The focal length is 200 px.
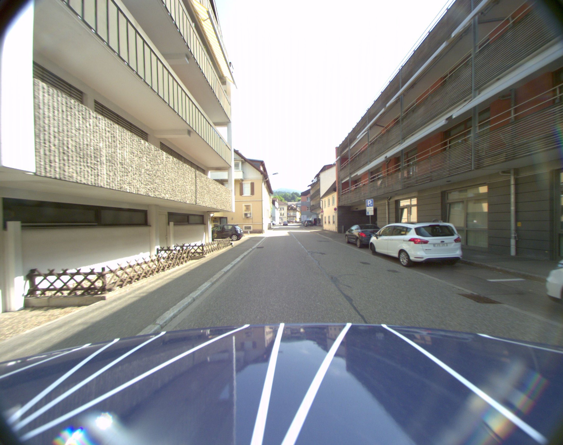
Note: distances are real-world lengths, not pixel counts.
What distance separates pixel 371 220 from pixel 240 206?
17009 mm

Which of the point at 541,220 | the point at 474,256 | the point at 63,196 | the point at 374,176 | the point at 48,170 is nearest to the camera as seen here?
the point at 48,170

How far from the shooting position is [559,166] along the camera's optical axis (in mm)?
6192

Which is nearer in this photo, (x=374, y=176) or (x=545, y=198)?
(x=545, y=198)

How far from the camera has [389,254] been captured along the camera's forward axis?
787cm

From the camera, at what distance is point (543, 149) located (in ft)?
17.7

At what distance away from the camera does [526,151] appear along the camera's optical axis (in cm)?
574

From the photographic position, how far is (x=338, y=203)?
23.9m

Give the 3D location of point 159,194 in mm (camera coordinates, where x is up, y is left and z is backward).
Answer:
(826, 3321, -5357)

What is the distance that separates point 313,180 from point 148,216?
43.2 metres

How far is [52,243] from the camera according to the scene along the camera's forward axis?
14.3ft

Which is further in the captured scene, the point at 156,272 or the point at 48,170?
the point at 156,272

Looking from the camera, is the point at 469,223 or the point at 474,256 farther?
the point at 469,223

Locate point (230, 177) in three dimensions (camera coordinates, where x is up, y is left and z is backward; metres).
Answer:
(2.88, 3.21, -12.10)

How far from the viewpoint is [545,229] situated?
6.53 meters

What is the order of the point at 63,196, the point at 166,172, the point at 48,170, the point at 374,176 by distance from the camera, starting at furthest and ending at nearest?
the point at 374,176 > the point at 166,172 > the point at 63,196 > the point at 48,170

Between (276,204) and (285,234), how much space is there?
52.7m

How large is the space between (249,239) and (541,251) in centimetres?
1754

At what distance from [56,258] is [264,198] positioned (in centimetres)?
2343

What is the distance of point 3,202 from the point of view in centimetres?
361

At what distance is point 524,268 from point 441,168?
4.65 metres

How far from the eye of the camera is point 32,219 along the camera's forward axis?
13.4ft

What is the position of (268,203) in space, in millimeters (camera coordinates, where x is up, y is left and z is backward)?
(4054, 2626, -37667)
